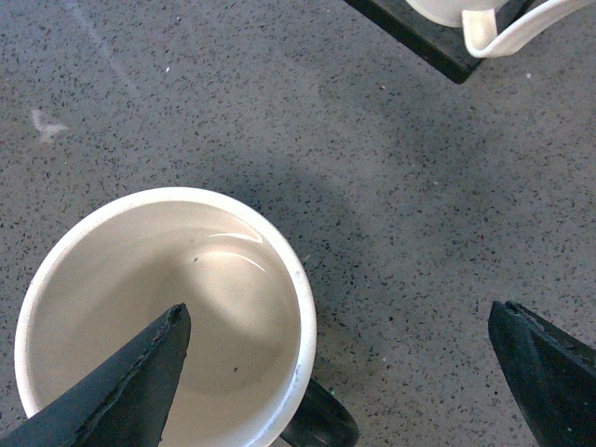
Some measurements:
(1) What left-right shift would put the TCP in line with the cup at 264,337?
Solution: Left by 0.027 m
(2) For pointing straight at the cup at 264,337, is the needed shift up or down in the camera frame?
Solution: Down
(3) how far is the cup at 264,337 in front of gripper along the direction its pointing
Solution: 0.071 m
